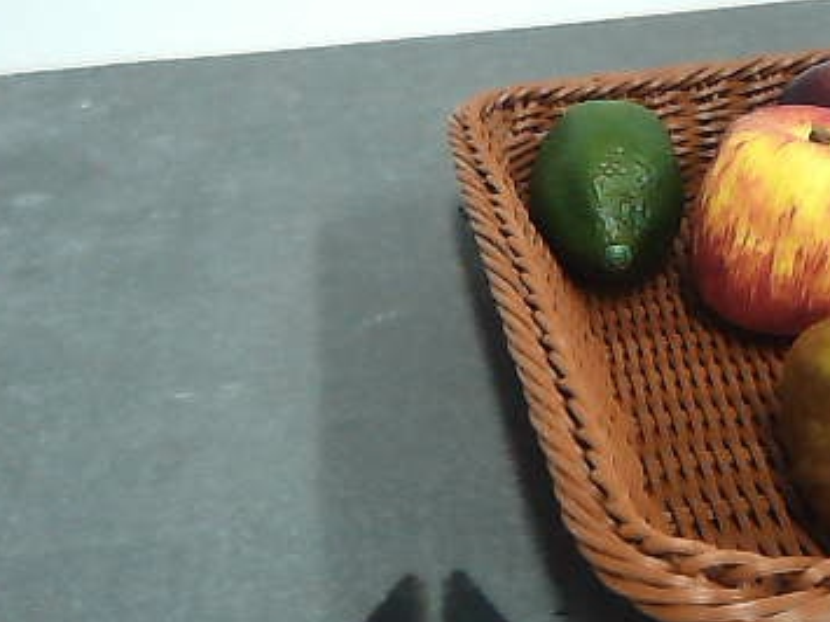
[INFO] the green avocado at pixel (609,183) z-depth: 14.4 in.
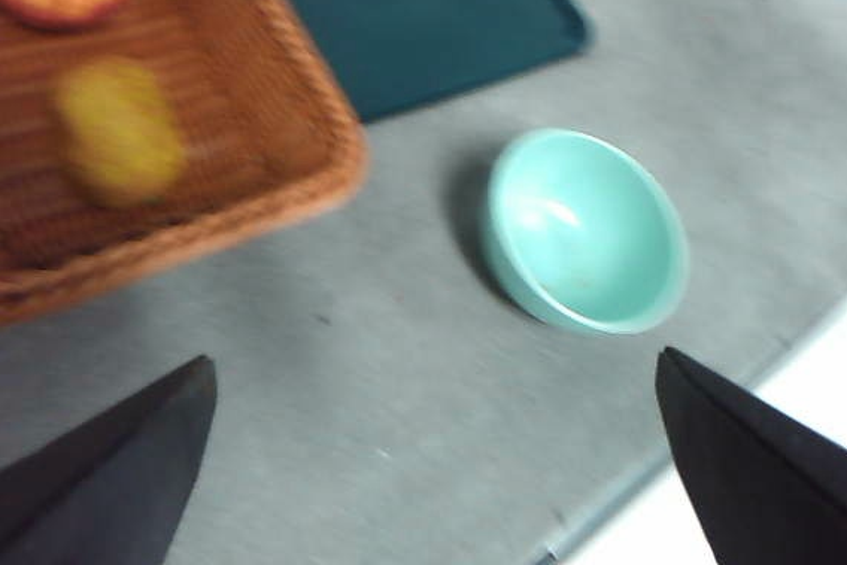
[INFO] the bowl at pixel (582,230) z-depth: 17.1 in.
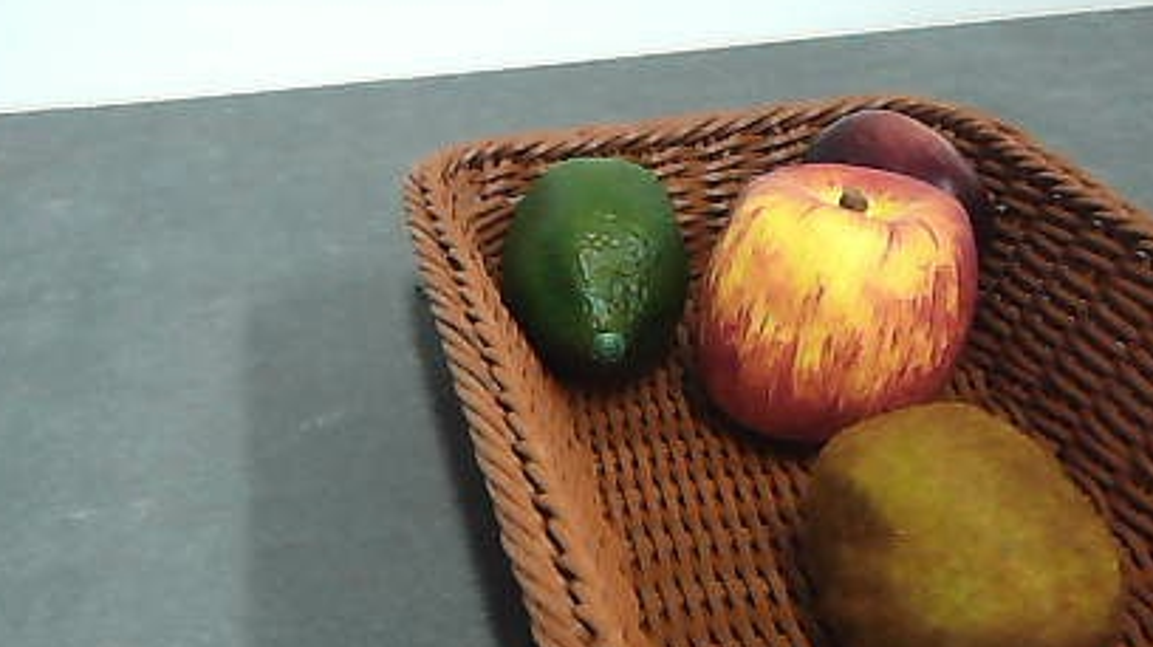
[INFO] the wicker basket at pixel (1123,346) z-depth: 13.2 in.
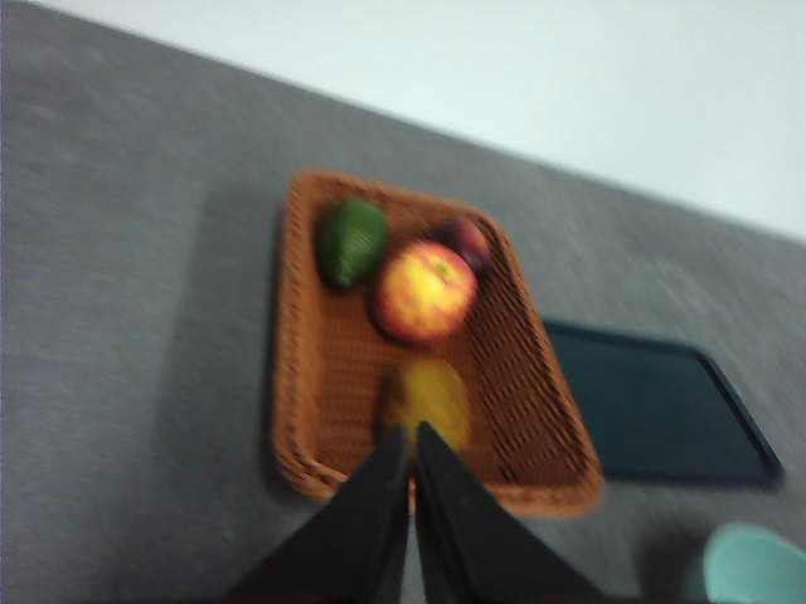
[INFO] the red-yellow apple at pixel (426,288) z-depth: 15.4 in.
